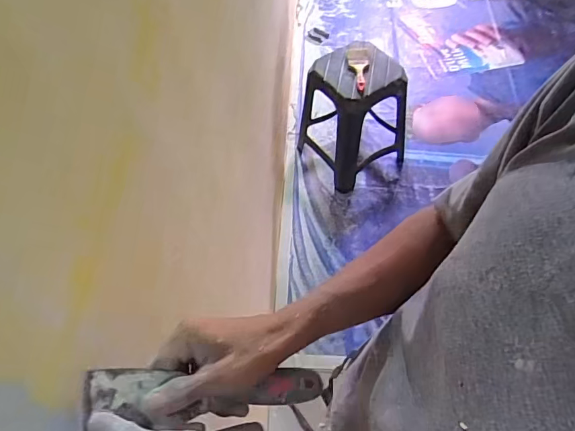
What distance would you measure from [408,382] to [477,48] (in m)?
2.30

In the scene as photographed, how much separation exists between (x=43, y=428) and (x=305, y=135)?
1602 mm

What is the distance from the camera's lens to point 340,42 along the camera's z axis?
234.1 cm

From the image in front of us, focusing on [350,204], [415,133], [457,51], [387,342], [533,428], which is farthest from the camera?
[457,51]

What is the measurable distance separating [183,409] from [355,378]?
0.18m

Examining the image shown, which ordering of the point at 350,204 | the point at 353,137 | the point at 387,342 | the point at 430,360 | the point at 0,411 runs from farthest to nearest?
the point at 350,204, the point at 353,137, the point at 387,342, the point at 430,360, the point at 0,411

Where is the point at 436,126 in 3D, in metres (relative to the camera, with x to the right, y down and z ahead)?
(0.678, -0.406, 2.029)

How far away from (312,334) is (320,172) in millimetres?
1494

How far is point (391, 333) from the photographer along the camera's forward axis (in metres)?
0.41

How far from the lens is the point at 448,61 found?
2173mm

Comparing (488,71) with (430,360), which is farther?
(488,71)

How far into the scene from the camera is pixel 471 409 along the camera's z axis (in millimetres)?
251

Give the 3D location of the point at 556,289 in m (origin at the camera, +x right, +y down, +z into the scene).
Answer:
(0.134, 0.037, 0.222)

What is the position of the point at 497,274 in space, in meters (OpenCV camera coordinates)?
(0.125, 0.035, 0.264)

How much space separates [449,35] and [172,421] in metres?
2.46

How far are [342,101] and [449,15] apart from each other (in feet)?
4.55

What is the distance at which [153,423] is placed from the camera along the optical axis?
0.35 metres

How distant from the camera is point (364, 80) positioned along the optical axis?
5.032ft

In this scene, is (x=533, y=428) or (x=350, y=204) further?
(x=350, y=204)

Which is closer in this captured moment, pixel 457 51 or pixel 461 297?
pixel 461 297

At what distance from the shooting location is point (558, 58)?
85.62 inches

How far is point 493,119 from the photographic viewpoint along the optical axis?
79.79 inches

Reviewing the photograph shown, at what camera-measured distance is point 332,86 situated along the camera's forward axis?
153.8cm
